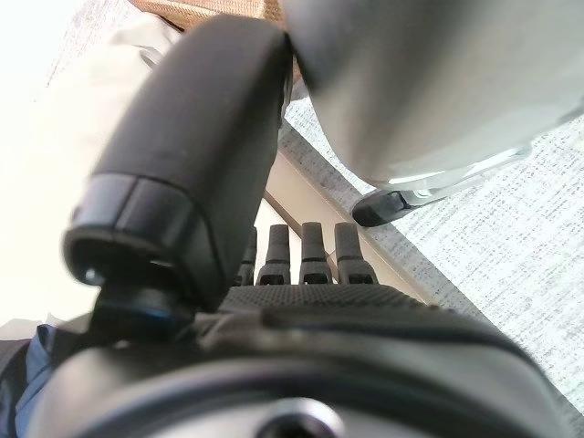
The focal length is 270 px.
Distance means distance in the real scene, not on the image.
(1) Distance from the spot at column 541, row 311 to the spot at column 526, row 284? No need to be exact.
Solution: 6 cm
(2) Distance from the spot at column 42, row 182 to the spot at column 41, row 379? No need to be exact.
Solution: 25 cm
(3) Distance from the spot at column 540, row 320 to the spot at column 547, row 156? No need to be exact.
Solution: 30 cm
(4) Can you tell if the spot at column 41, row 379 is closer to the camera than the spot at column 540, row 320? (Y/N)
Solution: Y
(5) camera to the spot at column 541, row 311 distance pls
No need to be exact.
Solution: 51 cm
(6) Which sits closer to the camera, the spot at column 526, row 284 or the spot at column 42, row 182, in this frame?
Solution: the spot at column 42, row 182
